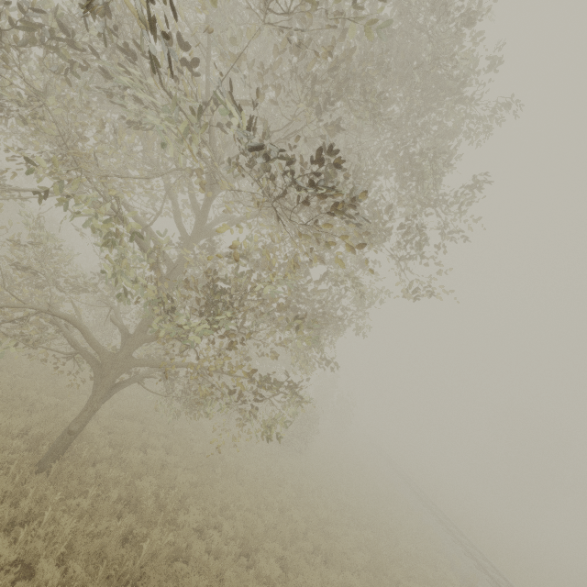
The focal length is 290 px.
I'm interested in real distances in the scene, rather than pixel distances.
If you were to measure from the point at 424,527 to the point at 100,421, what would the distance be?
65.9ft

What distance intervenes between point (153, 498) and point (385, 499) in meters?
19.4

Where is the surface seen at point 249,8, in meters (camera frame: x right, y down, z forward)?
(-0.51, -3.25, 3.35)

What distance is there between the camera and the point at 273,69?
5359mm

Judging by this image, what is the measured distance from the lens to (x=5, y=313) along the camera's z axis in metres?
7.38

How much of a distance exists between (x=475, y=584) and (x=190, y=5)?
82.6 ft

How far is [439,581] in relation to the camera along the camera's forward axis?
13.5 meters

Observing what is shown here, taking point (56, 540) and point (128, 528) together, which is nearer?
point (56, 540)

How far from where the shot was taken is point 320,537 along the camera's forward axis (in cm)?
1120

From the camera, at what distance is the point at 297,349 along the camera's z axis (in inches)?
401

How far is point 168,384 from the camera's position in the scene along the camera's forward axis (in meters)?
11.9

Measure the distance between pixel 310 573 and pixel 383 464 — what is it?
27552 mm

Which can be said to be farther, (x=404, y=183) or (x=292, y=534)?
(x=292, y=534)

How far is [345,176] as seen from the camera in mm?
4867

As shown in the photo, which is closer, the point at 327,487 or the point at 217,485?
the point at 217,485

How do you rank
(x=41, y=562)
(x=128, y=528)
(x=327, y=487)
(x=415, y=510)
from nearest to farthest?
1. (x=41, y=562)
2. (x=128, y=528)
3. (x=327, y=487)
4. (x=415, y=510)

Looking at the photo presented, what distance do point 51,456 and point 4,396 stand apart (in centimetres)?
386

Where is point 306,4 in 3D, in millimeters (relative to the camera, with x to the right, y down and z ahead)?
(292, -6359, 6449)

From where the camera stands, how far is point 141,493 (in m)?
8.27

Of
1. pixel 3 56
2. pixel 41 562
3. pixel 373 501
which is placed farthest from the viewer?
pixel 373 501
